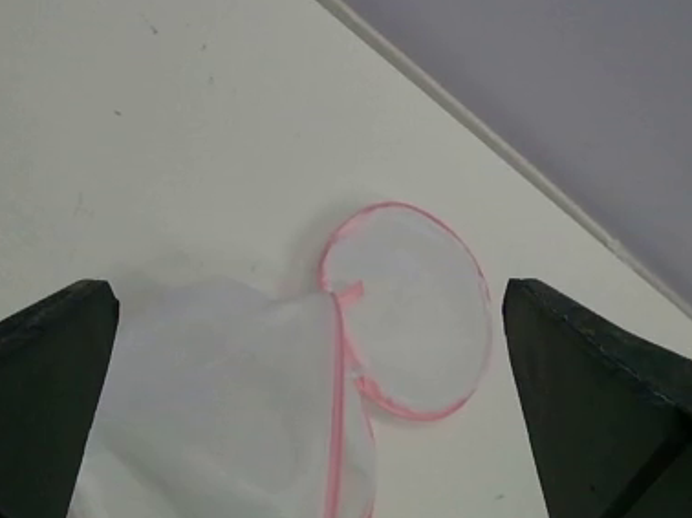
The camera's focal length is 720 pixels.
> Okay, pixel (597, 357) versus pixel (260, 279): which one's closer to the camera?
pixel (597, 357)
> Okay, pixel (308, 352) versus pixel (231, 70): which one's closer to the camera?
pixel (308, 352)
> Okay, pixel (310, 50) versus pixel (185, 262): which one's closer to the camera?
pixel (185, 262)
